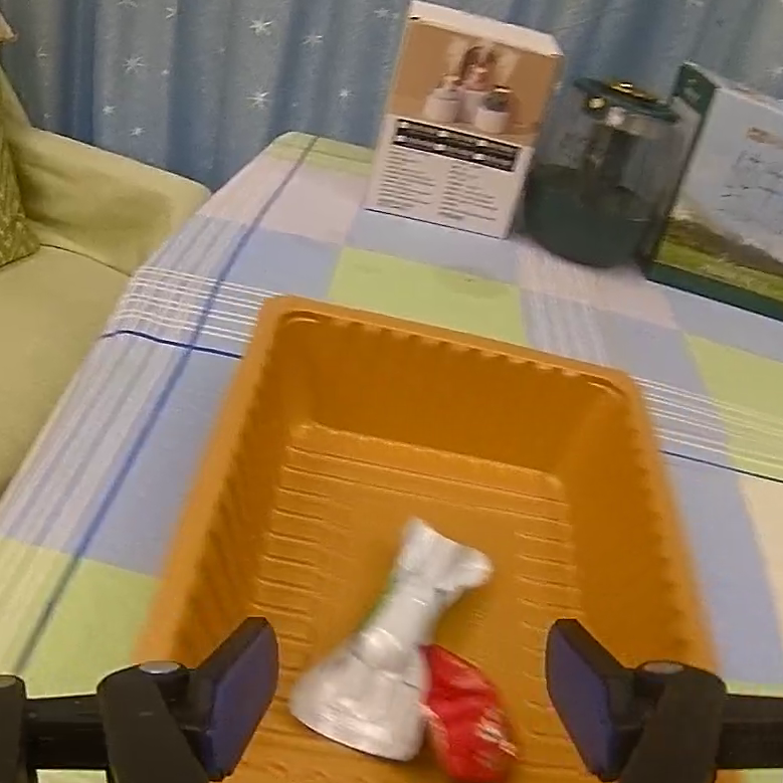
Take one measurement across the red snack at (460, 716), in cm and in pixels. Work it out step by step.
Actual span: about 2.8 cm
Endpoints: (428, 727), (500, 703)
Span in pixels = sqrt((500 - 428)^2 + (727 - 703)^2) = 76 px
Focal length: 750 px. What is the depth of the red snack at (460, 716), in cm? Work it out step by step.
Depth = focal length * actual span / span in pixels = 750 * 2.8 / 76 = 27.6 cm
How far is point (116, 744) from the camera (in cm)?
7.7
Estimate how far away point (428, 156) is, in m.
0.624
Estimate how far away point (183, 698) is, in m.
0.096
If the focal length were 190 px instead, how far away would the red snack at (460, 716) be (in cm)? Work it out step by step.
Depth = focal length * actual span / span in pixels = 190 * 2.8 / 76 = 7.0 cm
